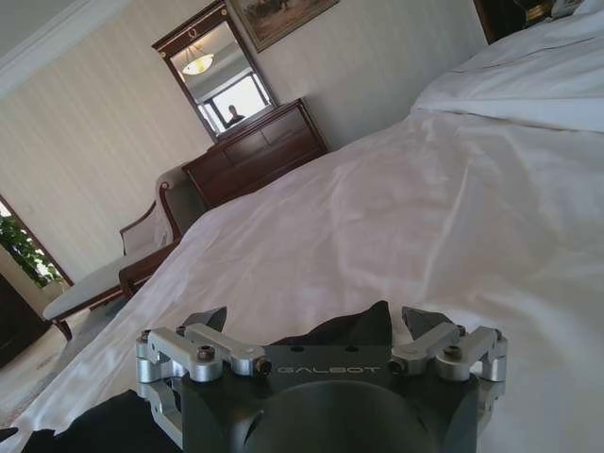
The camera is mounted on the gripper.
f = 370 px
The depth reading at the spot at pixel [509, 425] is 0.2 meters.
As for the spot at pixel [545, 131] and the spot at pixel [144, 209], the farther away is the spot at pixel [144, 209].
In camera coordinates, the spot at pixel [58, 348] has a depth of 3.5 meters.
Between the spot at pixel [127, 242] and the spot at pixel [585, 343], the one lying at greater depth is the spot at pixel [127, 242].
